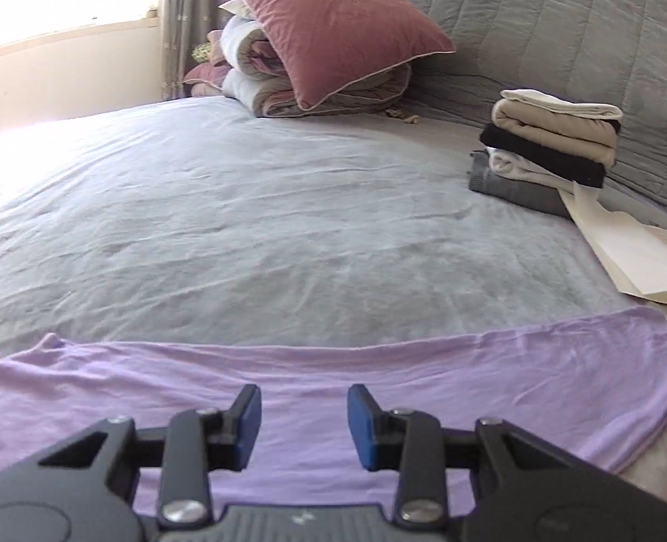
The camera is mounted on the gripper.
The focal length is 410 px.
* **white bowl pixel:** Not in frame.
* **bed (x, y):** (198, 219)
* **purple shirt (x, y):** (415, 376)
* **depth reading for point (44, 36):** 1.654 m.
